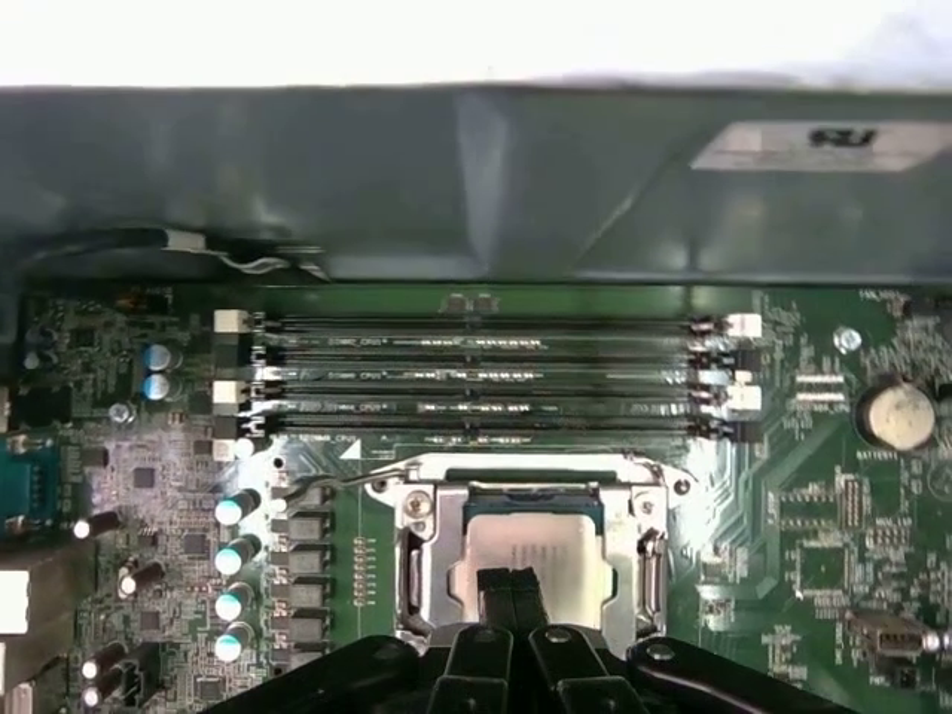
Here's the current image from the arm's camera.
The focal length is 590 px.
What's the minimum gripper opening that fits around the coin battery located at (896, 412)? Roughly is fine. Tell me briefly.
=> Approximately 23 mm.
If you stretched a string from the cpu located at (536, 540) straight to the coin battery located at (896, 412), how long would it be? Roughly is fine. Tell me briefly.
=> Looks like 116 mm.
